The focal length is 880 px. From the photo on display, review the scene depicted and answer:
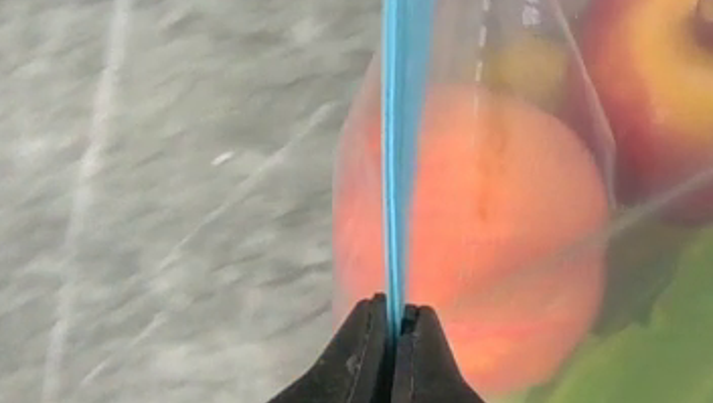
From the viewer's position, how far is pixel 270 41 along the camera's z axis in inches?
13.35

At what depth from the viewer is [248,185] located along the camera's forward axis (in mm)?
347

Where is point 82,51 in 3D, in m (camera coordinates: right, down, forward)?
(-0.103, -0.057, 0.343)

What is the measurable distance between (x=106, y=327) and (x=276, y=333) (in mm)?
67

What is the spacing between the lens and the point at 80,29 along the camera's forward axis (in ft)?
1.121

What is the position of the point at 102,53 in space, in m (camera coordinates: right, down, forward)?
(-0.096, -0.056, 0.343)

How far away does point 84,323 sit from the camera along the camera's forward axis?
35.8 centimetres

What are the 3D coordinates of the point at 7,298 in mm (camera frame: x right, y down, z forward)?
(-137, 38, 357)

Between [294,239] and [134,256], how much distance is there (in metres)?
0.063

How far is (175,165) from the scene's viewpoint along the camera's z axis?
1.139ft

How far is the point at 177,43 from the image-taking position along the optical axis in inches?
13.42

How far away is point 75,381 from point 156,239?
0.067 meters

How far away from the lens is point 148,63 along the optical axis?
34.2cm

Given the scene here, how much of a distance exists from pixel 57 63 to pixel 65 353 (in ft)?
0.374

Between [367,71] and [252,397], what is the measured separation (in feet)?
0.455

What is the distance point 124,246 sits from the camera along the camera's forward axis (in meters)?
0.352

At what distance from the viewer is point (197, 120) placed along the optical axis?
0.344 meters
